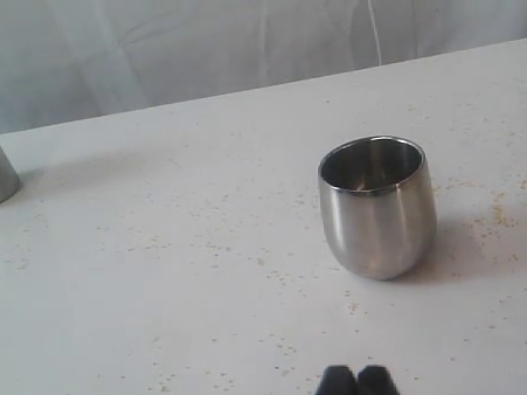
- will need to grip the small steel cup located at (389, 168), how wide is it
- 6.8 centimetres
